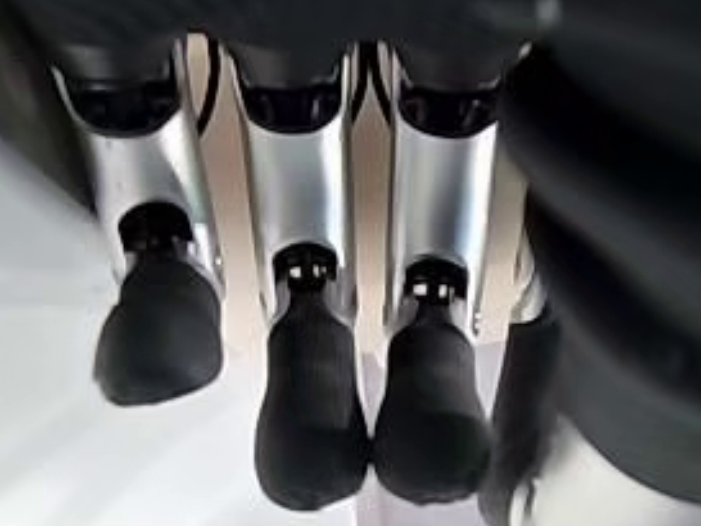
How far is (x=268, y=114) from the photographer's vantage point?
0.126 meters

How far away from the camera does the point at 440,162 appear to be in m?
0.125

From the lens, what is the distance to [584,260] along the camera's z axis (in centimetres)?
7.3

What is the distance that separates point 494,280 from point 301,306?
0.036 metres

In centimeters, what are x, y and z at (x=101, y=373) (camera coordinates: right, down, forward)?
(-3.7, 1.7, 12.1)

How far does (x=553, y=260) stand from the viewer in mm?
77

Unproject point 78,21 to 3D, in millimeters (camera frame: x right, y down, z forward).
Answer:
(-26, -23, 84)

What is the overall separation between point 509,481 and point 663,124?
7.8cm

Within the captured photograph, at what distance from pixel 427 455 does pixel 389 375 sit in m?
0.020

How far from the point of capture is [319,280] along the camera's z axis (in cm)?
14.9

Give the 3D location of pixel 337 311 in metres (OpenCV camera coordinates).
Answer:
(-0.002, 0.009, 0.149)

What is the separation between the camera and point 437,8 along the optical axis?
0.071 meters

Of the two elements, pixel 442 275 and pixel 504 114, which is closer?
pixel 504 114

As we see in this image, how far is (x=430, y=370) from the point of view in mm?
131

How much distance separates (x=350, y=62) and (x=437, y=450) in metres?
0.058

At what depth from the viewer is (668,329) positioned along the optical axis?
0.069m

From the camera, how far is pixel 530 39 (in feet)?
0.213

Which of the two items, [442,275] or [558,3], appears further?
[442,275]

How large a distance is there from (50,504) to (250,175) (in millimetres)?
146

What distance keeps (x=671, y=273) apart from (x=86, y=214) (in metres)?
0.110
